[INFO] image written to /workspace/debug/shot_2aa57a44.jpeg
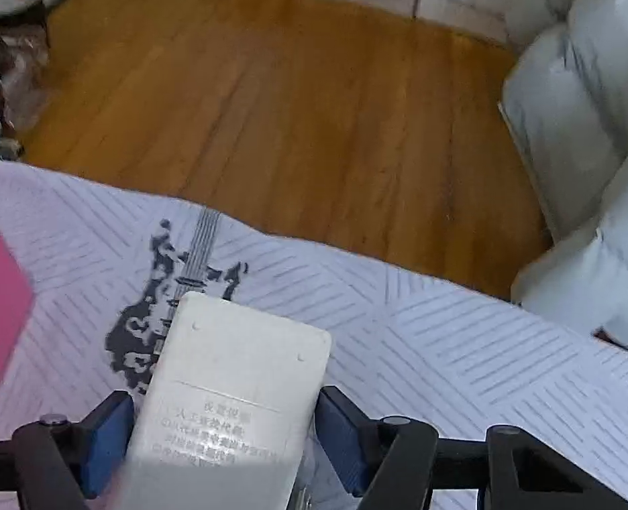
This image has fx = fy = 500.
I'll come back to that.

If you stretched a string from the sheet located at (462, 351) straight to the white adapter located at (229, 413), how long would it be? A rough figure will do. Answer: 4 in.
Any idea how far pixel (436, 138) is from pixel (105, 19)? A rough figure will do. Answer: 47 in.
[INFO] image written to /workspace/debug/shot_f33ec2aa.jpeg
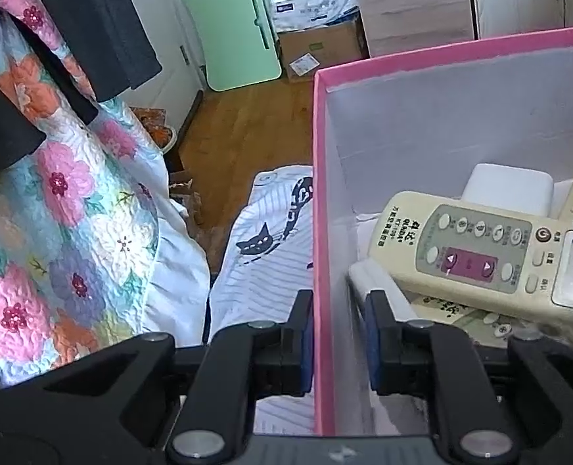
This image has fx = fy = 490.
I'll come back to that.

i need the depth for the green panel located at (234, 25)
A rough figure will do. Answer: 86 in.
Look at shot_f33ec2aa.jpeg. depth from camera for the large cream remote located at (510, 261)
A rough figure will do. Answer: 9 in.
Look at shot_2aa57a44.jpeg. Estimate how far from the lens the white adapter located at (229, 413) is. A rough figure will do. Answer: 5 in.
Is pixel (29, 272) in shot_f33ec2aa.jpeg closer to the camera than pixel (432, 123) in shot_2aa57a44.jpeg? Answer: Yes.
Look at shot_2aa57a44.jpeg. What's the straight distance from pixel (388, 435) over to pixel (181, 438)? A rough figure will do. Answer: 2 in.
